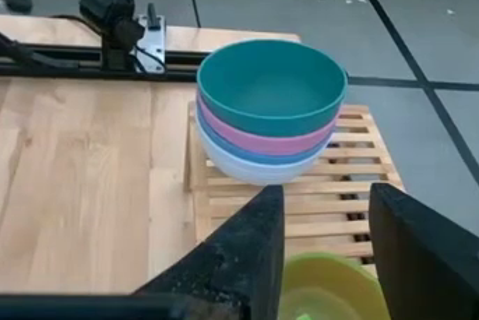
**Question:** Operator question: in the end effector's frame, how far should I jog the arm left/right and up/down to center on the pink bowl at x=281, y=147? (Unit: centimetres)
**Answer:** 1.1 cm to the left, 11.2 cm down

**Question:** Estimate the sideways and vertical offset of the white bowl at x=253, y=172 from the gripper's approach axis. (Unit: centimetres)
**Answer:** 3.8 cm to the left, 14.5 cm down

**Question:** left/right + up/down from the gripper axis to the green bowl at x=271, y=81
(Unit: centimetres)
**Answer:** 2.2 cm to the left, 8.1 cm down

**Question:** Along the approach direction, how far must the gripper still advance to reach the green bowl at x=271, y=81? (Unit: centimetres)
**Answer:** About 40.4 cm

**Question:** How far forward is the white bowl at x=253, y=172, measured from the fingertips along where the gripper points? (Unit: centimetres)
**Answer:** About 30.4 cm

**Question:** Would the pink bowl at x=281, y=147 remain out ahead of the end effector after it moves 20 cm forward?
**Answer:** Yes

